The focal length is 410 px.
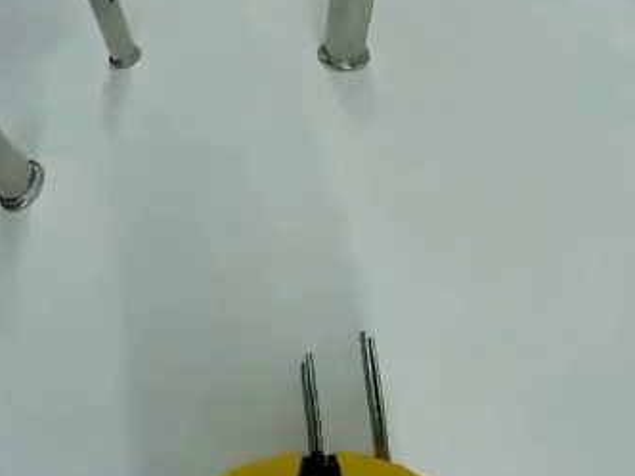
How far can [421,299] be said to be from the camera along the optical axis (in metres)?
0.140

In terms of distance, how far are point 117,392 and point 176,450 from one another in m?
0.029

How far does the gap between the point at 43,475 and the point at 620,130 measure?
1.098 ft

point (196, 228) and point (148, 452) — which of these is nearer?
point (148, 452)

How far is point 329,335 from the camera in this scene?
0.434 feet

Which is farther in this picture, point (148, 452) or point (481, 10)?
point (481, 10)

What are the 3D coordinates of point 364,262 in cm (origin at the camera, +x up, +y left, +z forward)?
(-0.9, -1.7, 14.4)

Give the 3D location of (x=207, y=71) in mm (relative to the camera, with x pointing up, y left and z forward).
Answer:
(82, 52, 182)

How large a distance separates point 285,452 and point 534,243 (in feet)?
0.413

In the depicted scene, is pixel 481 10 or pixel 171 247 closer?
pixel 171 247

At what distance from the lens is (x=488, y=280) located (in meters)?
0.145

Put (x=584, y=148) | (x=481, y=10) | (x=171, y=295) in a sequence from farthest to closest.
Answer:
(x=481, y=10) → (x=584, y=148) → (x=171, y=295)

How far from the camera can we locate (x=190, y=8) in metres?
0.207

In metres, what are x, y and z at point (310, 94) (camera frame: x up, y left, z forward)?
(0.065, 0.002, 0.177)

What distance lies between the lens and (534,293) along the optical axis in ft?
0.471

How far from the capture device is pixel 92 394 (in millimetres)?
117

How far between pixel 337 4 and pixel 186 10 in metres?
0.104

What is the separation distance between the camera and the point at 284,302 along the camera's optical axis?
0.136 m

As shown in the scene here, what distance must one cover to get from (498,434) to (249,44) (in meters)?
0.207

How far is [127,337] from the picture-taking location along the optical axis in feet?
0.417

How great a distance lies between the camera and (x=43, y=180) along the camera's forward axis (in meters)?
0.153

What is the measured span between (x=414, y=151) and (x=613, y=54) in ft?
0.755

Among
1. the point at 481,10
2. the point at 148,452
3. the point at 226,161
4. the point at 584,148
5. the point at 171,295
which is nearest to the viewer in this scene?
the point at 148,452
